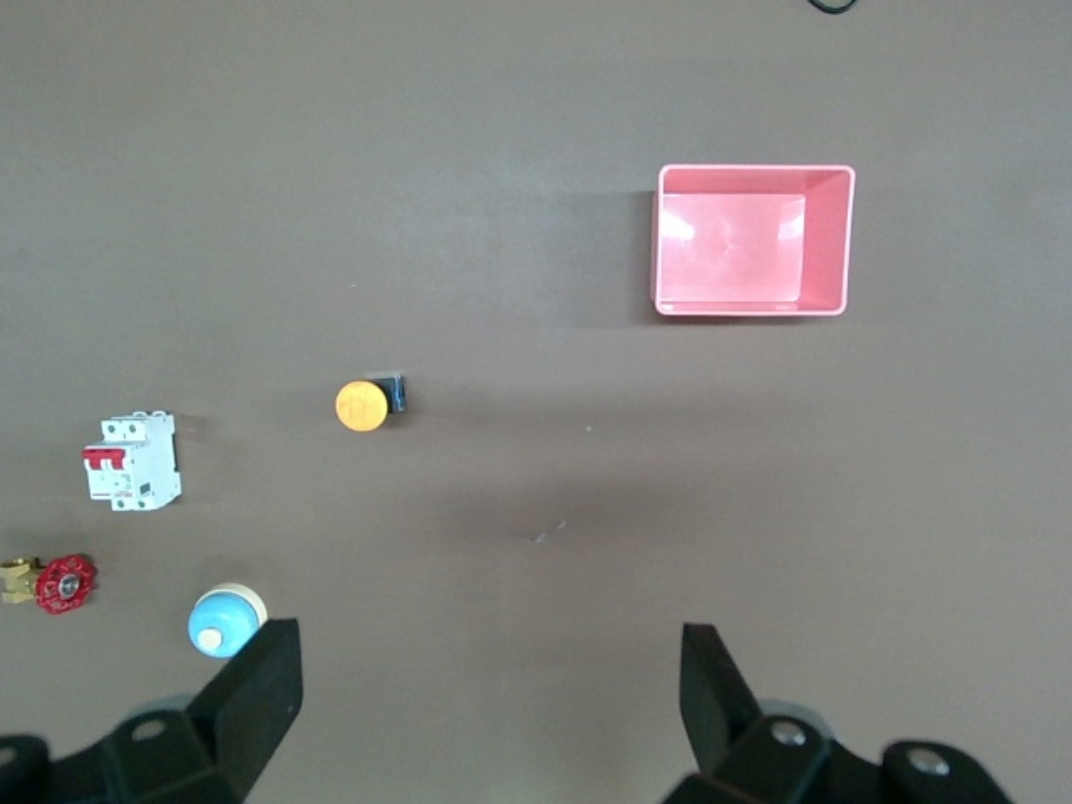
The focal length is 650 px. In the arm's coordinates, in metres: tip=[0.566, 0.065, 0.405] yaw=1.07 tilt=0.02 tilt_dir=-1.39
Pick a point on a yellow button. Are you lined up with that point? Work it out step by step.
Yellow button: pixel (362, 401)
Going straight down, the gripper lands at: (529, 413)
Offset right in the picture ≈ -0.124 m
Offset up in the picture ≈ 0.023 m
Picture right, in the arm's axes = (cos(yaw), sin(yaw)) = (cos(1.07), sin(1.07)) = (0.480, 0.877)
Picture up, in the arm's axes = (-sin(yaw), cos(yaw)) = (-0.877, 0.480)
Move = offset right × picture right + offset up × picture up = -0.124 × (0.480, 0.877) + 0.023 × (-0.877, 0.480) = (-0.080, -0.098) m
New position = tip + move = (0.566, 0.065) + (-0.080, -0.098) = (0.486, -0.033) m
Length of the move = √((-0.080)² + (-0.098)²) = 0.127 m
Lined up (within 0.02 m)? 0.127 ≥ 0.02, so no
